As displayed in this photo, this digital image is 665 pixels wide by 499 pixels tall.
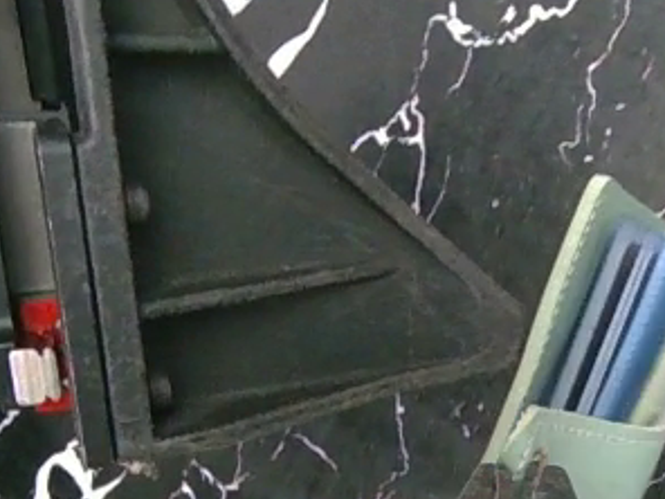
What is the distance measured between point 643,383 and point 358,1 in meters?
0.167

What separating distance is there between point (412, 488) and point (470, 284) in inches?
4.48

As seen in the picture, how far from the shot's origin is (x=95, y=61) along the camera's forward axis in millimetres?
148

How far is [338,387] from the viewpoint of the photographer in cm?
18.0

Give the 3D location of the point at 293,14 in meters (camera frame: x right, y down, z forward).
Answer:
(-0.010, -0.070, 0.318)

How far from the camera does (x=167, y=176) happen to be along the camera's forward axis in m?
0.167

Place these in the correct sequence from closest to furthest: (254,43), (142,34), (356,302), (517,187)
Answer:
(142,34)
(356,302)
(517,187)
(254,43)

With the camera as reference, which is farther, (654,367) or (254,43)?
(254,43)

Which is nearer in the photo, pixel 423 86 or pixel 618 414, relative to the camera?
pixel 618 414

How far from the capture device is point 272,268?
17.5cm

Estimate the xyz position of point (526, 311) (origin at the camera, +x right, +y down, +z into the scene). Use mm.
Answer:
(55, 17, 272)

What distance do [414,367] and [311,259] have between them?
0.096ft

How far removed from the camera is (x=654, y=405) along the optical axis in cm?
18.4

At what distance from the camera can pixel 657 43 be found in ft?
0.867

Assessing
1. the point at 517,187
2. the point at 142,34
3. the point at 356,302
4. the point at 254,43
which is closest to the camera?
the point at 142,34

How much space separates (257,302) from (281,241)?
0.037 ft

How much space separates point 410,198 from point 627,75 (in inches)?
2.84

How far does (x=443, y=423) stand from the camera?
0.919 ft

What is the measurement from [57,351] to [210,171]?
39 millimetres

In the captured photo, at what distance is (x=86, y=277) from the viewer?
154mm

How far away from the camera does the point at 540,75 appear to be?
27.9 cm

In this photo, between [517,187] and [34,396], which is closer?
[34,396]

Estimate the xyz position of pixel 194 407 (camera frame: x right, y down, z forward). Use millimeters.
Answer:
(-22, 27, 171)
